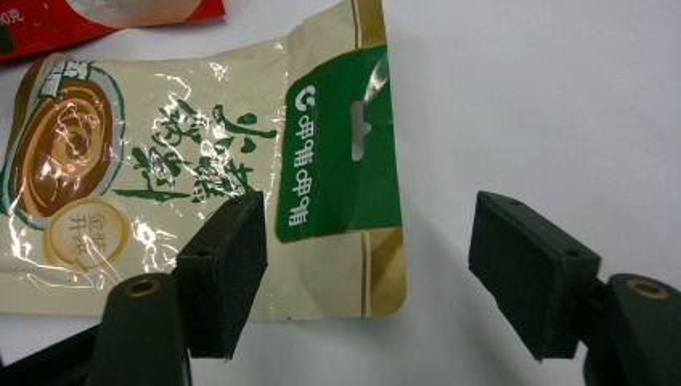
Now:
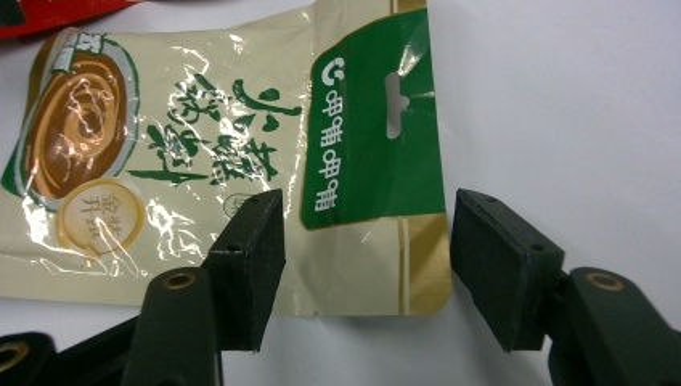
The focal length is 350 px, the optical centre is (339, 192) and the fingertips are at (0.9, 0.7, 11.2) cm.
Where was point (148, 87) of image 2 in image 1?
[133, 112]
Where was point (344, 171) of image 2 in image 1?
[315, 189]
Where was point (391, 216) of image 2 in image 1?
[355, 229]
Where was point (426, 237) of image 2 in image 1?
[385, 248]
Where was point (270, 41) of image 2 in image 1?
[248, 69]
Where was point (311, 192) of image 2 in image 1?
[285, 208]
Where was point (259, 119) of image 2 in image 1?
[237, 142]
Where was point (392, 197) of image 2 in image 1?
[356, 212]
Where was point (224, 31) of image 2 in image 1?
[205, 60]
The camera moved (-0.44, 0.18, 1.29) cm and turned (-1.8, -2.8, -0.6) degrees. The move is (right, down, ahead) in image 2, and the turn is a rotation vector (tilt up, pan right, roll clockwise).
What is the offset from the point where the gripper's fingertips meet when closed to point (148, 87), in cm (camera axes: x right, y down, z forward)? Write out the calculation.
Match in image 1: (133, 112)
Lens distortion: small
With the camera's turn undone = (133, 112) rotated by (1.8, 2.8, 0.6) degrees = (155, 101)
Shift in y = 101 - 87 = 14 px
Pixels from centre = 101 - 192 = -91 px
Depth = (focal length * move down - pixels from centre * move ahead) / shift = (350 * 0.18 - (-91) * 1.29) / 14 = (63 - (-117.39)) / 14 = 180.39 / 14 = 12.9 cm
Right of the camera = (x - centre x) * depth / focal length = (148 - 339) * 12.9 / 350 = -7.0 cm
Down from the camera = (y - centre y) * depth / focal length = (87 - 192) * 12.9 / 350 = -3.9 cm
Offset = (right, down, depth) - fingertips = (-7.0, -3.9, 12.9) - (0.9, 0.7, 11.2) = (-7.9, -4.6, 1.7) cm
Between the fingers? no
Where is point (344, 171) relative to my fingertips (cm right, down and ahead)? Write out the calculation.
Match in image 1: (315, 189)
Lens distortion: small
With the camera's turn undone = (315, 189) rotated by (1.8, 2.8, 0.6) degrees = (332, 178)
Shift in x = 332 - 344 = -12 px
Pixels from centre = 332 - 339 = -7 px
Depth = (focal length * move right - pixels from centre * move ahead) / shift = (350 * (-0.44) - (-7) * 1.29) / (-12) = (-154 - (-9.03)) / (-12) = -144.97 / (-12) = 12.1 cm
Right of the camera = (x - centre x) * depth / focal length = (344 - 339) * 12.1 / 350 = 0.2 cm
Down from the camera = (y - centre y) * depth / focal length = (171 - 192) * 12.1 / 350 = -0.7 cm
Offset = (right, down, depth) - fingertips = (0.2, -0.7, 12.1) - (0.9, 0.7, 11.2) = (-0.7, -1.4, 0.9) cm
Between the fingers? maybe
